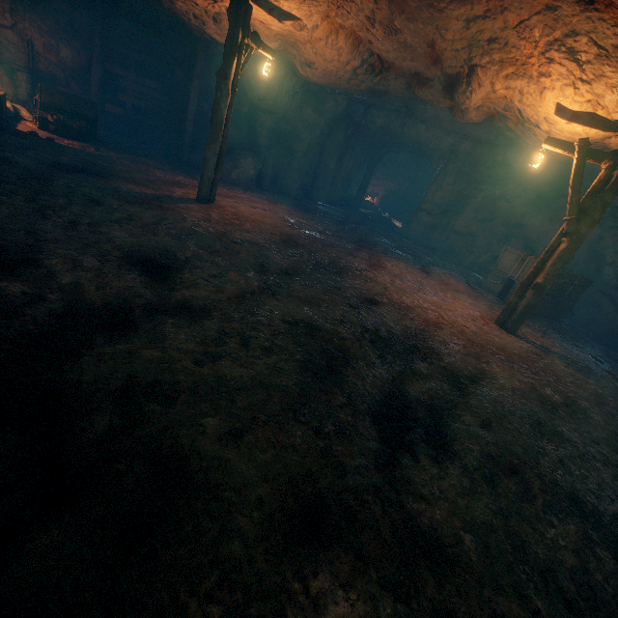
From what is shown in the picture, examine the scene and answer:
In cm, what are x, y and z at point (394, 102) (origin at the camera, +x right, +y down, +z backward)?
(371, -894, -1341)

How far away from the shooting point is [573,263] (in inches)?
508

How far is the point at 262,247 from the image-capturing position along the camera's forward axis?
683 cm

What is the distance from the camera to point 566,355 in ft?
25.2

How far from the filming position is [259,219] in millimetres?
9055

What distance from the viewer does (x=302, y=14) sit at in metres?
7.95

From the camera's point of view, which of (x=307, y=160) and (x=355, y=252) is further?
(x=307, y=160)

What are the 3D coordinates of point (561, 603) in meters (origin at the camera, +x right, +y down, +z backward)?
(1.85, 2.16, -2.27)

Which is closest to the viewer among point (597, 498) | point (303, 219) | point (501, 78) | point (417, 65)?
point (597, 498)

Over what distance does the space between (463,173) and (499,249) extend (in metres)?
3.99

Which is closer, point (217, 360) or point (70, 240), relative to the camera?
point (217, 360)

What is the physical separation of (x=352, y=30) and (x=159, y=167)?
24.3 ft

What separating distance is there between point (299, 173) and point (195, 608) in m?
18.3

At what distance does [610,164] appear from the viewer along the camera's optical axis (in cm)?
633

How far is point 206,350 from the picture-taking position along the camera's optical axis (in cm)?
326

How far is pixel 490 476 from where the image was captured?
3.09m

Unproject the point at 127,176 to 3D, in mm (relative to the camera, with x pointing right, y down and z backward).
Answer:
(-4976, -3649, -8492)

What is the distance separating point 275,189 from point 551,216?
41.2 feet

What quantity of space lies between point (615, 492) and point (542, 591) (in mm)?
2092

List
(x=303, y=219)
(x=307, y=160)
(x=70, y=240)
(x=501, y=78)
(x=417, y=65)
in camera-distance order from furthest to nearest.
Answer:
(x=307, y=160)
(x=303, y=219)
(x=417, y=65)
(x=501, y=78)
(x=70, y=240)

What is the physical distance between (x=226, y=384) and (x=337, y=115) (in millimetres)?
16725

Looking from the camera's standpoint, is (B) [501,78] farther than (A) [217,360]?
Yes

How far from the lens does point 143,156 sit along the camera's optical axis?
36.2ft
